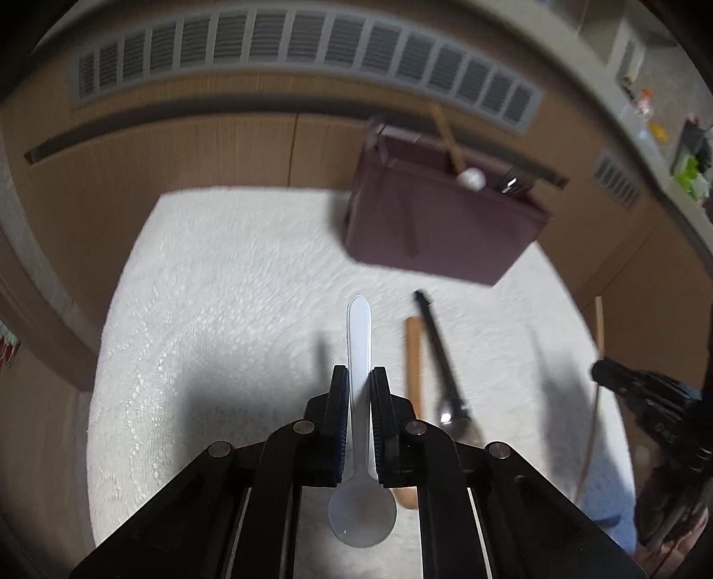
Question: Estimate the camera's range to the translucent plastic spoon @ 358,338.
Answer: It's about 11.3 cm away.

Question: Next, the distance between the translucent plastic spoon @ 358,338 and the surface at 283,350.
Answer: Straight line: 8.9 cm.

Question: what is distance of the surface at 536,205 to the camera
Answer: Around 22.4 cm.

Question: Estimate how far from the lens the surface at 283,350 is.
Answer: Around 18.3 cm.

